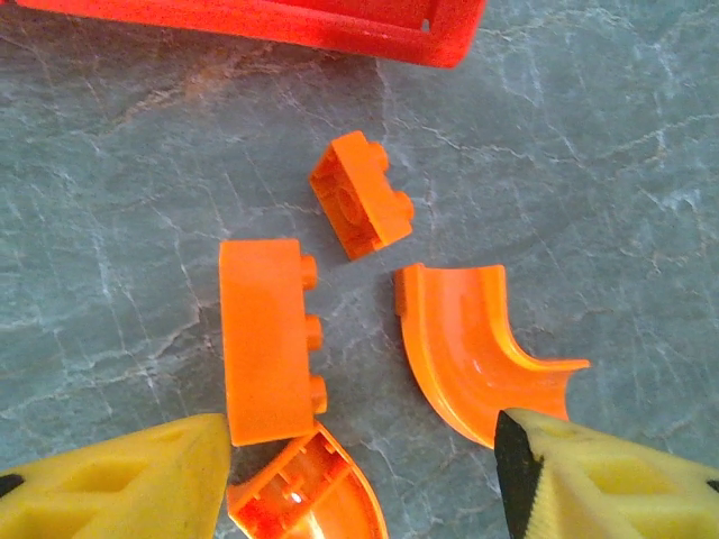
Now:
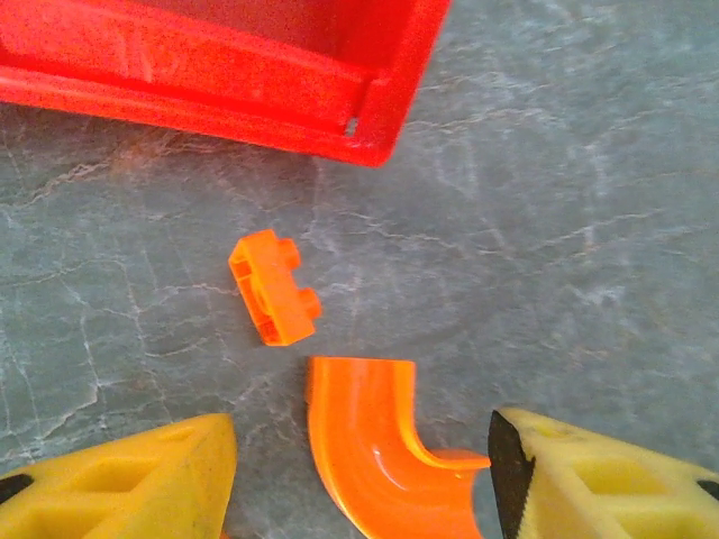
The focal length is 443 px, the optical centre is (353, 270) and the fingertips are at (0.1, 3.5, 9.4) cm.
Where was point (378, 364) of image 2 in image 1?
[466, 273]
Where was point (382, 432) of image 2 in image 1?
[477, 339]
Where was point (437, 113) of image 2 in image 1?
[496, 20]
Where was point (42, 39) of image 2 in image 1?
out of view
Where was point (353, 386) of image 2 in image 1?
[444, 296]
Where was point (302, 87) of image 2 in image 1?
out of view
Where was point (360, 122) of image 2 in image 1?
[434, 19]
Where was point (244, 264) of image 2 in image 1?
[328, 176]
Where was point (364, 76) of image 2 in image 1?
out of view
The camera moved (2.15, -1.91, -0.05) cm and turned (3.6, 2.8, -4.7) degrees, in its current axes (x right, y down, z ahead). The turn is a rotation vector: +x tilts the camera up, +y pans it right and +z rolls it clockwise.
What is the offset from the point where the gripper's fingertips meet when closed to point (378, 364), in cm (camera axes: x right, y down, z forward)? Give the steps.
In image 1: (466, 273)
Lens distortion: small
Without the rotation = (466, 273) rotated by (-3.6, -2.8, 4.7) degrees = (442, 309)
Parallax in x = 442 - 378 = 64 px
Pixels from centre = 442 - 353 = 89 px
Depth = (focal length * move right - pixels from centre * move ahead) / parallax = (443 * 2.15 - 89 * (-0.05)) / 64 = (952.45 - (-4.45)) / 64 = 956.9 / 64 = 15.0 cm
Right of the camera = (x - centre x) * depth / focal length = (378 - 353) * 15.0 / 443 = 0.8 cm
Down from the camera = (y - centre y) * depth / focal length = (364 - 270) * 15.0 / 443 = 3.2 cm
From the fingertips = (right, down, depth) - fingertips = (0.8, 3.2, 15.0) - (0.1, 3.5, 9.4) = (0.7, -0.3, 5.6) cm
Would closing now pinch that exact spot? no
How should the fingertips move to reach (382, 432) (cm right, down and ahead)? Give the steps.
In image 1: (477, 339)
Lens distortion: small
Without the rotation = (477, 339) rotated by (-3.6, -2.8, 4.7) degrees = (448, 376)
Parallax in x = 448 - 382 = 66 px
Pixels from centre = 448 - 353 = 95 px
Depth = (focal length * move right - pixels from centre * move ahead) / parallax = (443 * 2.15 - 95 * (-0.05)) / 66 = (952.45 - (-4.75)) / 66 = 957.2 / 66 = 14.5 cm
Right of the camera = (x - centre x) * depth / focal length = (382 - 353) * 14.5 / 443 = 0.9 cm
Down from the camera = (y - centre y) * depth / focal length = (432 - 270) * 14.5 / 443 = 5.3 cm
From the fingertips = (right, down, depth) - fingertips = (0.9, 5.3, 14.5) - (0.1, 3.5, 9.4) = (0.8, 1.8, 5.1) cm
Would closing now pinch that exact spot? no
